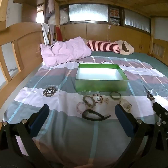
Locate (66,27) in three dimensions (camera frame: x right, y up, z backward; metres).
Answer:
(-0.293, 0.971, -1.103)

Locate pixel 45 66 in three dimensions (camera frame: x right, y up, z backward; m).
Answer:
(-0.370, 0.163, -0.680)

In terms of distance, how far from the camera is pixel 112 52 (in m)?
1.067

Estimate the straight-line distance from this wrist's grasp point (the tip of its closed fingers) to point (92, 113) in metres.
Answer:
0.192

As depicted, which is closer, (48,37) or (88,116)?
(88,116)

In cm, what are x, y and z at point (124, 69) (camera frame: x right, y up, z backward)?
(34.3, 12.3, -60.9)

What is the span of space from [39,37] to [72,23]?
2.711ft

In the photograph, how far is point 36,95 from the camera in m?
0.378

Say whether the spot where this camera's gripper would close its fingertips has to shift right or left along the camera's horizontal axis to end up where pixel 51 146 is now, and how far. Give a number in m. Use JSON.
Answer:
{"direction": "left", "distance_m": 0.098}

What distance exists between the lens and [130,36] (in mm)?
1127

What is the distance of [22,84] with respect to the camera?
0.441 meters

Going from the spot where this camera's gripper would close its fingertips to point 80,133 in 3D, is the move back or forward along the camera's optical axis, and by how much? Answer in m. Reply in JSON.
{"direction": "forward", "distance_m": 0.098}

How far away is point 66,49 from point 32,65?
36.7 cm

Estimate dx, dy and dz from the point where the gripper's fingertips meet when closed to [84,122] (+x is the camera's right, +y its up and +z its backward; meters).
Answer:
(0.006, -0.109, -0.136)

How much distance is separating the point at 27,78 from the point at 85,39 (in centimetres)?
101.7

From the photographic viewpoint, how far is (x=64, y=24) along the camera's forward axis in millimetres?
1068

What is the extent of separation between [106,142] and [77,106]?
0.192 metres

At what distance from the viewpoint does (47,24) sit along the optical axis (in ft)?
2.162

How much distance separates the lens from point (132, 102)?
32.8 centimetres

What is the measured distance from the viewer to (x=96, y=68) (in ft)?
1.770

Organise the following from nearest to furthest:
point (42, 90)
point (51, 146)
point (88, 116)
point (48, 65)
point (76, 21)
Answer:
point (51, 146) → point (88, 116) → point (42, 90) → point (48, 65) → point (76, 21)

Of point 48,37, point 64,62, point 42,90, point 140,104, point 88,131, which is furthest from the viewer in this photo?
point 48,37

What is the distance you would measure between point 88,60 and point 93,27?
0.815m

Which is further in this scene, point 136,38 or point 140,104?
point 136,38

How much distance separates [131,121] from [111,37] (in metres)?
1.483

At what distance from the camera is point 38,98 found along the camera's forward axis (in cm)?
35.9

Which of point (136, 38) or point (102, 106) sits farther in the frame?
point (136, 38)
